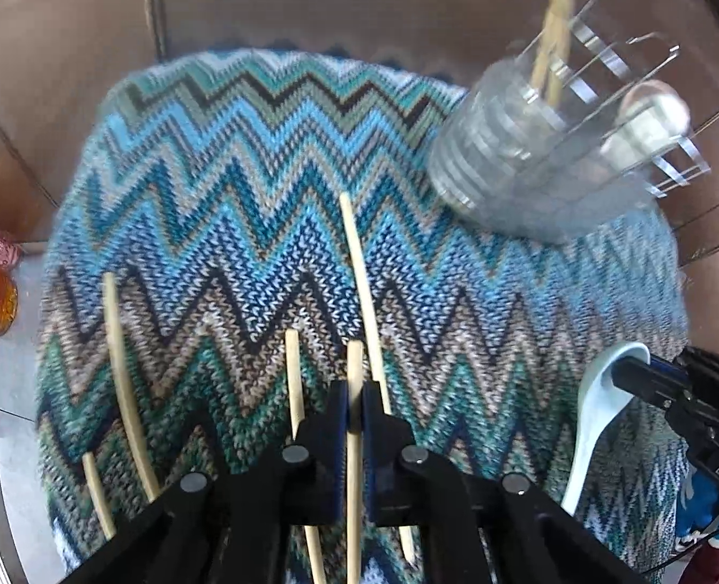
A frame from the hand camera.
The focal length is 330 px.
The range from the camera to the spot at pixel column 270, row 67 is 19.2 cm.
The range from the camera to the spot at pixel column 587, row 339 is 19.4 cm.
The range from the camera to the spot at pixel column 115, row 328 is 11.6 cm.
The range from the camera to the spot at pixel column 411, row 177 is 18.9 cm.
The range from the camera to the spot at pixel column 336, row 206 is 17.0 cm.
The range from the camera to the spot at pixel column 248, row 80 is 18.3 cm.
